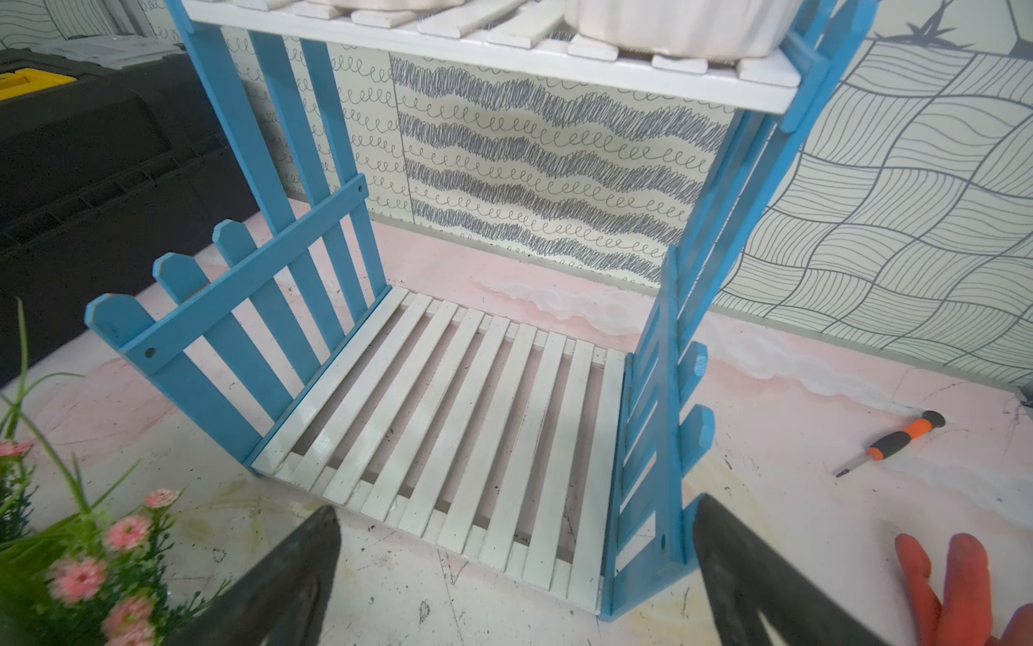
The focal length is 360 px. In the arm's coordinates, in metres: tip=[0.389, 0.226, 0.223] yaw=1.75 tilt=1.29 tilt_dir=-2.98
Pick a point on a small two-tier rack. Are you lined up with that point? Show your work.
Small two-tier rack: at (447, 425)
Where the gripper would land if lowered straight down: below the image
Offset right in the image ≈ -0.046 m
Offset up in the image ≈ 0.134 m
Image right, in the arm's axes = (cos(yaw), sin(yaw)) = (cos(1.75), sin(1.75)) = (-0.178, 0.984)
Image up, in the arm's axes = (-sin(yaw), cos(yaw)) = (-0.984, -0.178)
Move = offset right × image right + offset up × image up = -0.046 × (-0.178, 0.984) + 0.134 × (-0.984, -0.178) = (-0.124, -0.069) m
Goal = tip + move = (0.389, 0.226) + (-0.124, -0.069) = (0.265, 0.157) m
Distance to move = √((-0.124)² + (-0.069)²) = 0.142 m
Lined up (within 0.02 m)? 0.142 ≥ 0.02, so no
